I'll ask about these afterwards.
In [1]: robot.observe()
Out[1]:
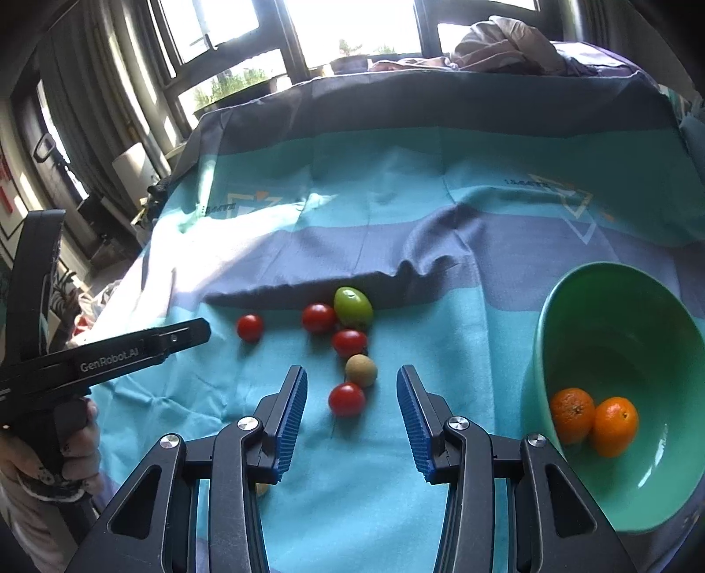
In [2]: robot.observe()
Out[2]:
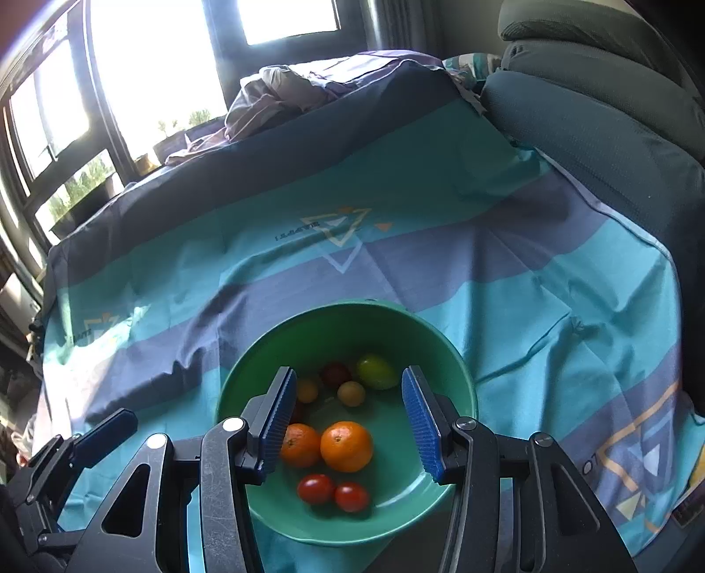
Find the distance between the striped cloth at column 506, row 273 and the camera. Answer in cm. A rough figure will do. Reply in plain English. Along the camera's viewing axis, the striped cloth at column 506, row 273 is 36 centimeters out.
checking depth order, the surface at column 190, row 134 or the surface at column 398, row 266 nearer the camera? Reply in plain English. Depth-wise, of the surface at column 190, row 134 and the surface at column 398, row 266, the nearer is the surface at column 398, row 266.
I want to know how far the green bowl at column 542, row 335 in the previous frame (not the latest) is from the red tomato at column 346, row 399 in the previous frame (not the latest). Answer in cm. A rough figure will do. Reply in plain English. The green bowl at column 542, row 335 in the previous frame (not the latest) and the red tomato at column 346, row 399 in the previous frame (not the latest) sit about 14 centimeters from each other.
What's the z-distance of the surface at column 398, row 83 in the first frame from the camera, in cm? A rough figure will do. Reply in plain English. The surface at column 398, row 83 in the first frame is at a depth of 40 centimeters.
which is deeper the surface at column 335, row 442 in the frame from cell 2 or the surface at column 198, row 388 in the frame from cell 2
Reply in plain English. Comparing how far the surface at column 335, row 442 in the frame from cell 2 and the surface at column 198, row 388 in the frame from cell 2 are from the camera, the farther is the surface at column 198, row 388 in the frame from cell 2.
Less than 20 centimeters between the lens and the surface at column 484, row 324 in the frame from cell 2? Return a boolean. false
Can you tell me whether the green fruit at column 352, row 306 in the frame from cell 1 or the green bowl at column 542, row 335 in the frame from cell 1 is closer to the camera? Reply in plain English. In the comparison between the green fruit at column 352, row 306 in the frame from cell 1 and the green bowl at column 542, row 335 in the frame from cell 1, the closer to the camera is the green bowl.
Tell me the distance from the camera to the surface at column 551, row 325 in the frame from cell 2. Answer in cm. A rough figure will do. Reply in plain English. From the lens, the surface at column 551, row 325 in the frame from cell 2 is about 27 centimeters away.
